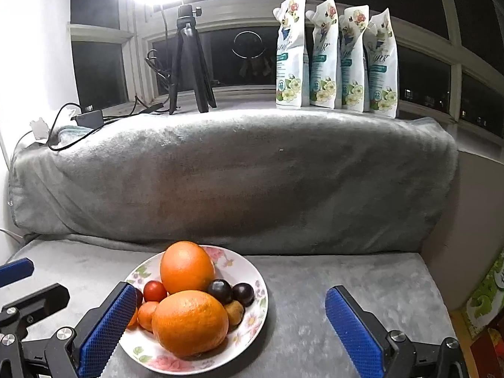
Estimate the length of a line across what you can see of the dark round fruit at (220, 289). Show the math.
Real size ≈ 2.8 cm
Edges: (211, 282), (232, 299)
Size in the image = √((232 − 211)² + (299 − 282)²) = 27 px
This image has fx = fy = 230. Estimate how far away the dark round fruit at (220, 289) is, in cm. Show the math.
Distance = focal length × real size / size in the image = 230 × 2.8 / 27 = 23.9 cm
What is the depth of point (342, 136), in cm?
22.4
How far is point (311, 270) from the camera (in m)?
0.294
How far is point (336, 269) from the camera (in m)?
0.288
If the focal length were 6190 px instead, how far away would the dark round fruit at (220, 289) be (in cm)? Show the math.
Distance = focal length × real size / size in the image = 6190 × 2.8 / 27 = 641.9 cm
